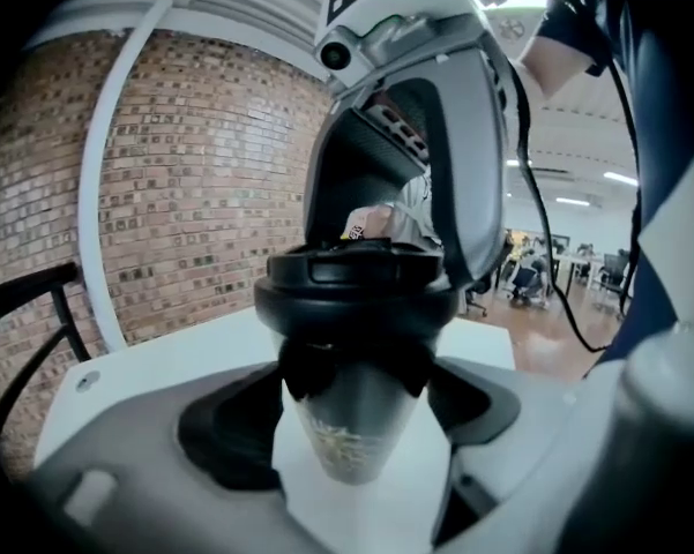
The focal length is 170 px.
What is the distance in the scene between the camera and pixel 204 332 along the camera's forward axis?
1.044 feet

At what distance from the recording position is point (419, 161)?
0.403 feet

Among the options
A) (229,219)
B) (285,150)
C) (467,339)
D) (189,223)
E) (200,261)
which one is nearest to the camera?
(467,339)

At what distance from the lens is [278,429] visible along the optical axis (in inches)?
6.02

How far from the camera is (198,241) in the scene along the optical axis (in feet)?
2.409

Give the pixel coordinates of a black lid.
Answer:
(355, 289)

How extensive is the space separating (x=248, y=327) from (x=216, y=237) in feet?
2.421

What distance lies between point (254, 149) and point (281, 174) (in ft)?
0.773

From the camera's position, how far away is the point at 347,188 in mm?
124

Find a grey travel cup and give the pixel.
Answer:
(350,427)

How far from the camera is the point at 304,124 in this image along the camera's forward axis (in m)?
1.032

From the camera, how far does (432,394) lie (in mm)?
100

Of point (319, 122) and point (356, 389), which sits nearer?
point (356, 389)

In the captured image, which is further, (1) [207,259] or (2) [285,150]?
(2) [285,150]

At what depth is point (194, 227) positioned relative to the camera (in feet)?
2.321

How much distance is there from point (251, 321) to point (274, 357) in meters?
0.160

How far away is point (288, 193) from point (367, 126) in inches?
46.30

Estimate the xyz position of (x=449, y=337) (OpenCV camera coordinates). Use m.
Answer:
(0.219, 0.129, 0.327)

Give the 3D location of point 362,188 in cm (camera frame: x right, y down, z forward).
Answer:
(1.2, -7.1, 12.9)
